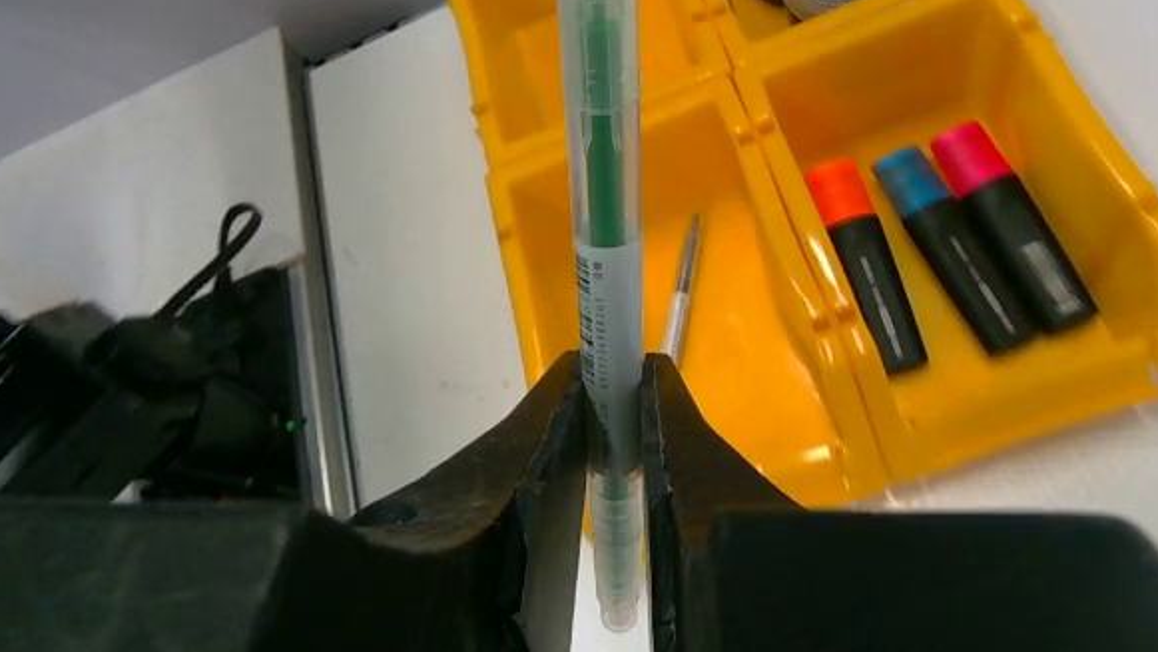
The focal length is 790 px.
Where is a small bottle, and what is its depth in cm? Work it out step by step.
Pixel: (1007, 218)
Endpoints: (950, 133), (1077, 323)
Apparent span = √((1077 - 950)² + (323 - 133)²) = 229 px
Actual span ≈ 10.2 cm
Depth = focal length · actual span / apparent span = 790 · 10.2 / 229 = 35.2 cm
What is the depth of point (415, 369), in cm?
41.8
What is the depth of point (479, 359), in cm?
41.0
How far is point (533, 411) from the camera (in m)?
0.110
